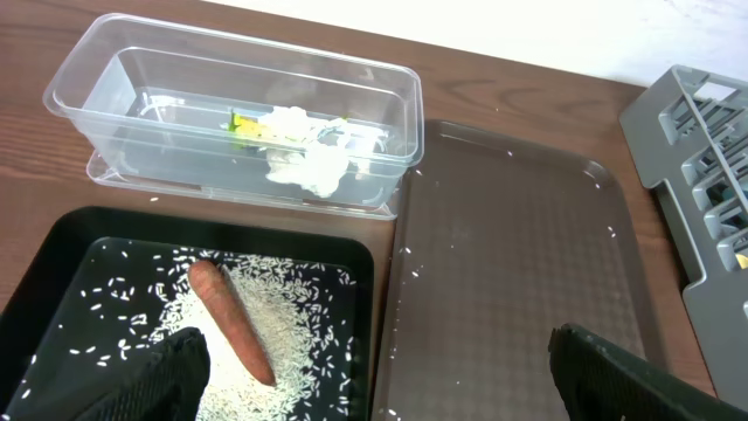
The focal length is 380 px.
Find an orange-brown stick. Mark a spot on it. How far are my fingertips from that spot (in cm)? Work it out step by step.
Where the fingertips would meet: at (373, 346), depth ≈ 9.5 cm
Orange-brown stick: at (212, 288), depth ≈ 31.8 cm
Ahead = object depth − fingertip depth = 31.8 − 9.5 = 22.3 cm
Right of the fingertips ≈ -13.8 cm
Down from the fingertips ≈ 3.1 cm
Distance = √(ahead² + right² + down²) = √(22.3² + (-13.8)² + 3.1²) = 26.4 cm
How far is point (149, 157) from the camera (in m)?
0.356
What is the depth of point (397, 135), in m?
0.430
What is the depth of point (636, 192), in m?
0.533
